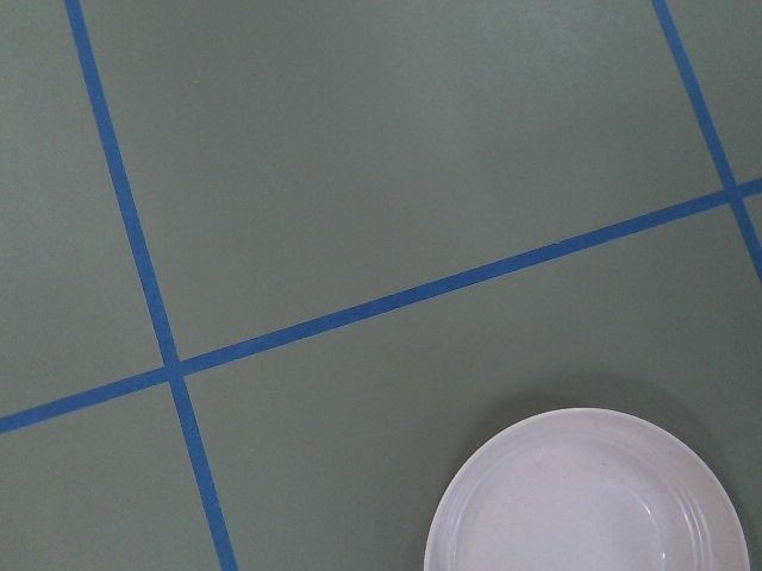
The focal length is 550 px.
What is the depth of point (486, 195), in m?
0.38
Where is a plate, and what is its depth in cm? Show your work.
Position in the image: (575, 488)
Opposite edges: (447, 489), (723, 489)
Apparent size = 723 − 447 = 276 px
Actual size ≈ 17.3 cm
Distance = focal length × actual size / apparent size = 550 × 17.3 / 276 = 34.5 cm
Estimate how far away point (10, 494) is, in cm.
35.1
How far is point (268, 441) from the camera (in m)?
0.36
